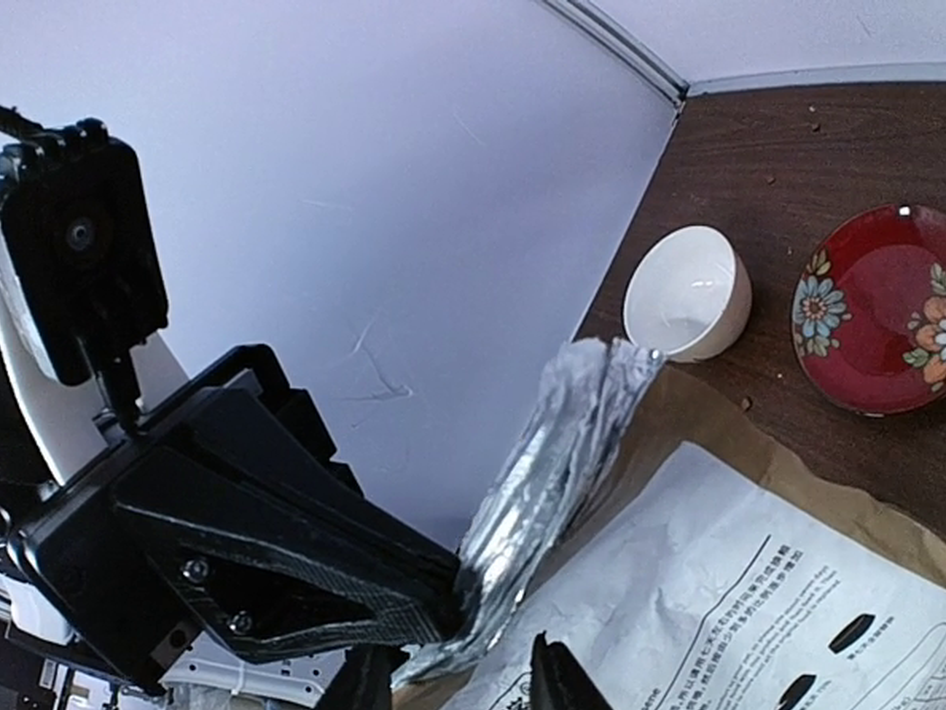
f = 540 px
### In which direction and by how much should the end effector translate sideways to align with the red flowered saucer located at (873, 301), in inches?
11.5 in to the right, roughly.

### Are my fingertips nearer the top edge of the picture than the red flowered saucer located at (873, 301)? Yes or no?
No.

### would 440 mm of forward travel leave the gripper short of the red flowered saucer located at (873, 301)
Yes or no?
no

